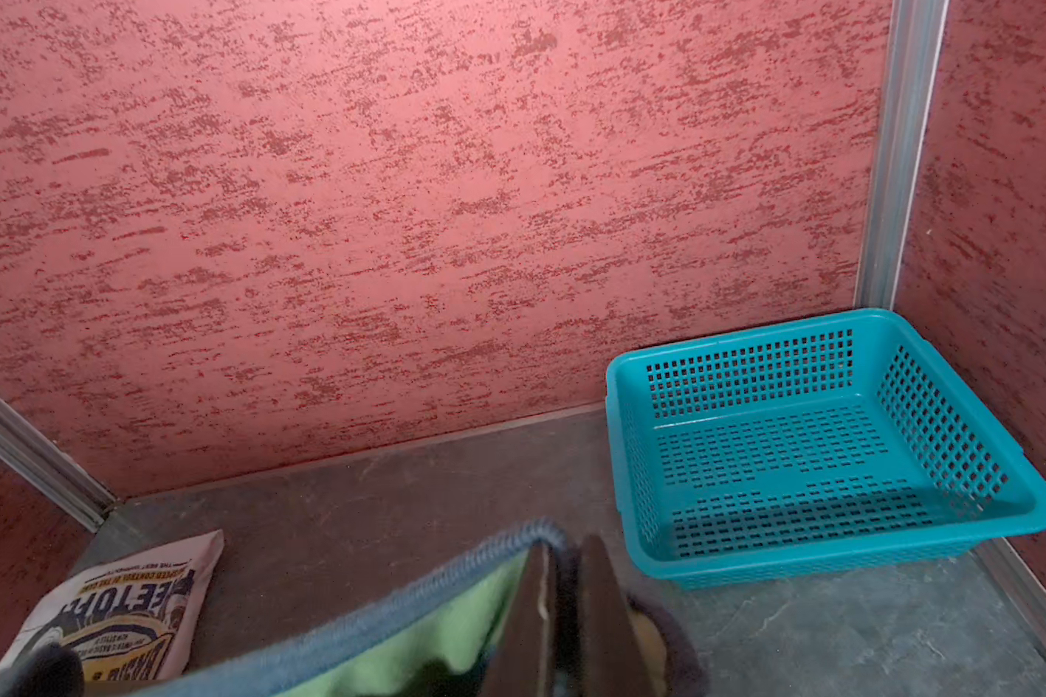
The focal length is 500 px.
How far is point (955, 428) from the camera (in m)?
0.491
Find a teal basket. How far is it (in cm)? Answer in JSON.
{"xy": [810, 448], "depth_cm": 58.9}
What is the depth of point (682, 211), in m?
0.587
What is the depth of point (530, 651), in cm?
6.8
